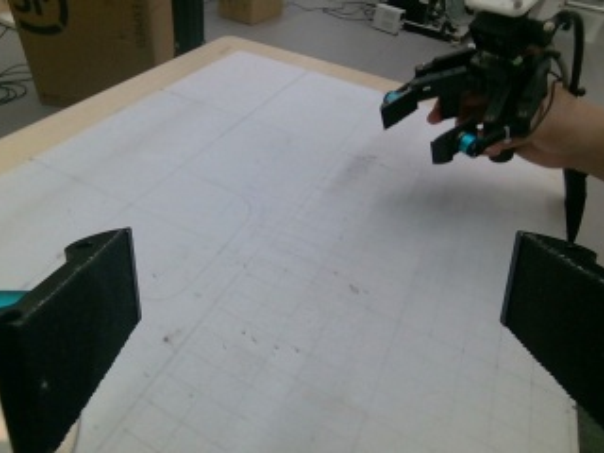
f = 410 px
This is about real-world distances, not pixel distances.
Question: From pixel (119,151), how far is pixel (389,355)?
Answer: 33.2 centimetres

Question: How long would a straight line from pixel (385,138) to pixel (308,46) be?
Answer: 231.5 centimetres

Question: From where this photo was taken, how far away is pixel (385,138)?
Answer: 51.8 centimetres

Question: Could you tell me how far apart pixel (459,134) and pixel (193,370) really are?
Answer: 26.2 centimetres

